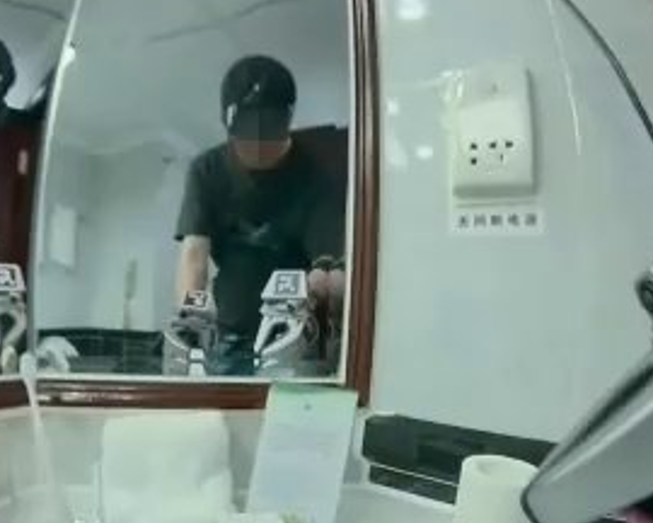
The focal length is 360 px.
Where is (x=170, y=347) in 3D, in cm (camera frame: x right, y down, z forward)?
(-16.7, 8.7, 35.9)

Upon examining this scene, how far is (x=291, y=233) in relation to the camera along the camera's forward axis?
429 mm

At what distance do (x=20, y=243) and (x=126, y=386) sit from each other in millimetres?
191

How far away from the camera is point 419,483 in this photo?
1.204 ft

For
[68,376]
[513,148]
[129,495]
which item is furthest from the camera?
[513,148]

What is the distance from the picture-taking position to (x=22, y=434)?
0.26 metres

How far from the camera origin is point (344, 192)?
1.495 feet

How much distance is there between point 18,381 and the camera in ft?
0.90

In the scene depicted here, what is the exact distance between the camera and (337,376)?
41.8 cm

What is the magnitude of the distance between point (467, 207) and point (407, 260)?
89 mm

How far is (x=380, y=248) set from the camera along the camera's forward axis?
17.66 inches

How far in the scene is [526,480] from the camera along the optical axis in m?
0.23

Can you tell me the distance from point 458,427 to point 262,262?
28.6cm

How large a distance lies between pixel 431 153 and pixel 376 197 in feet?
0.27

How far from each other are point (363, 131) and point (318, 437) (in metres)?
0.36

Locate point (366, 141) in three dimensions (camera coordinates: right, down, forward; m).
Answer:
(0.050, -0.149, 0.466)

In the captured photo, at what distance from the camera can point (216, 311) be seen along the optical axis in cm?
38.8

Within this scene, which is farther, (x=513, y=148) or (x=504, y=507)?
(x=513, y=148)

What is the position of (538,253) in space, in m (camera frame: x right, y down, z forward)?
(0.217, -0.016, 0.365)

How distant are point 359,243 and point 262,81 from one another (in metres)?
0.23

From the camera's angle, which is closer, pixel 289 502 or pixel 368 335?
pixel 289 502

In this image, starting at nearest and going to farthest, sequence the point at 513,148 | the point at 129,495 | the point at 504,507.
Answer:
the point at 504,507
the point at 129,495
the point at 513,148
